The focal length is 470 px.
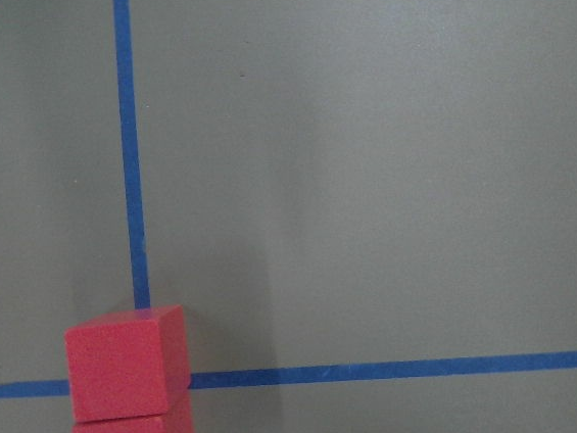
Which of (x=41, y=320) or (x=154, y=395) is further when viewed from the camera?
(x=41, y=320)

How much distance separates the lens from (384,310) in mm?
289

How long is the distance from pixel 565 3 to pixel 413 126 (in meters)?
0.118

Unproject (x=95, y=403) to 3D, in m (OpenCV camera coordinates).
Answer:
(-0.101, 0.098, 0.246)

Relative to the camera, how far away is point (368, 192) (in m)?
0.291

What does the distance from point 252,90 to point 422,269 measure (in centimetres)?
15.2

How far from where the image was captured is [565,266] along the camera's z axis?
285 mm

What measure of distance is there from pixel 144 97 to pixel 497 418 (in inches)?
11.54

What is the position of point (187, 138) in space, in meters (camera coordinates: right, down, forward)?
(-0.064, -0.049, 0.296)

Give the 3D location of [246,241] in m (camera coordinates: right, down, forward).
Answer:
(-0.026, 0.016, 0.294)

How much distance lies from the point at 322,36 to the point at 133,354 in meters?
0.217

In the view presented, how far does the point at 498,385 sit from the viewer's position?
28.5 cm

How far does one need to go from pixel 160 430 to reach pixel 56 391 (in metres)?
0.098

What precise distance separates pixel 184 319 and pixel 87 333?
63mm

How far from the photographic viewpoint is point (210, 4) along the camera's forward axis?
11.67 inches

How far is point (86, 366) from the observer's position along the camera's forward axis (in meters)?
0.247

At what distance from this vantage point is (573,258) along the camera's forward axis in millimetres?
284

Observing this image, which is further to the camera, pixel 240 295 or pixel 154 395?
pixel 240 295

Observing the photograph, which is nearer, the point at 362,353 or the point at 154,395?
the point at 154,395

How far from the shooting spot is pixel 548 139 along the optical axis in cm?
28.6

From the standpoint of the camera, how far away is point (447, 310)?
11.32 inches
